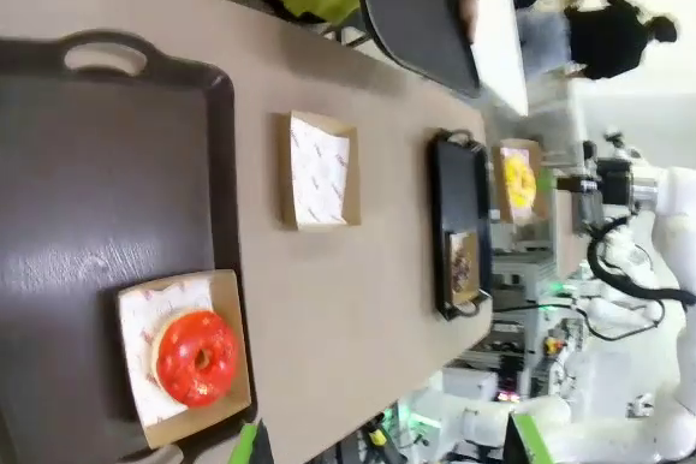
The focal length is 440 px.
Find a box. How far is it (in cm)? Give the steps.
Position in the image: (319, 179)
Edges: (317, 114), (322, 230)
Size in pixels = √((322 - 317)² + (230 - 114)²) = 116 px
Real size ≈ 15.3 cm
Depth = focal length × real size / size in pixels = 440 × 15.3 / 116 = 58.0 cm
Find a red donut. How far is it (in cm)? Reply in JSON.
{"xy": [196, 360], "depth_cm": 38.6}
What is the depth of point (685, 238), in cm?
63.1
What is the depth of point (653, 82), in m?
3.364
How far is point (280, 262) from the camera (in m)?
0.520
